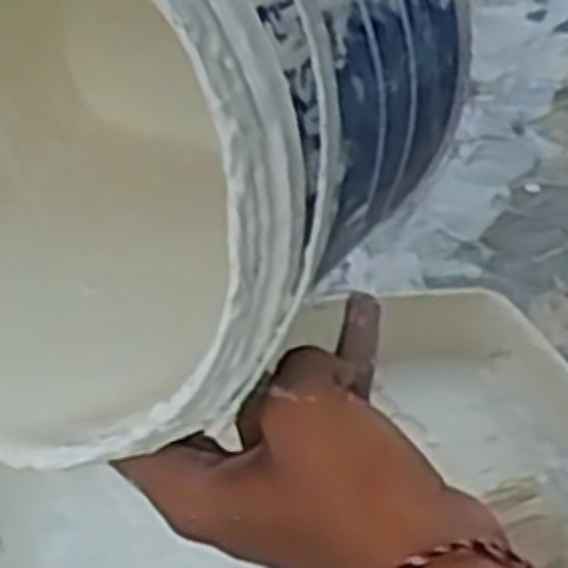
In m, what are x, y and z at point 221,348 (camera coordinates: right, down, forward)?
(-0.016, 0.017, 0.305)

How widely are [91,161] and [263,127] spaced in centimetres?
21.5

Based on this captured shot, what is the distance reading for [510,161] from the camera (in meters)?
0.843

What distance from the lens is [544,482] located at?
47.7 cm

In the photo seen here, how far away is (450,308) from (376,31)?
0.269 metres

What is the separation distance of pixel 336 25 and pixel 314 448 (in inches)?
4.75

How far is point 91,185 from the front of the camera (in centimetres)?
47.8

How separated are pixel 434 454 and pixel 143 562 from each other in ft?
0.478

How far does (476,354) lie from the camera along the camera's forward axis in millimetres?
602

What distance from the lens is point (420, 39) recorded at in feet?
1.297

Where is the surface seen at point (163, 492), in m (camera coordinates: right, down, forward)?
(-0.038, 0.066, 0.364)

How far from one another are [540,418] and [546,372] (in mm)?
22

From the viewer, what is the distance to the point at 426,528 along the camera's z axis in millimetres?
319

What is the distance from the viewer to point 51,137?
18.77 inches

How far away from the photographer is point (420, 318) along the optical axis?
1.980 feet

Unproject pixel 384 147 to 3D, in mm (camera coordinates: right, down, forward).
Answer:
(31, -42, 373)

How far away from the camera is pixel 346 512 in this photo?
32.1cm
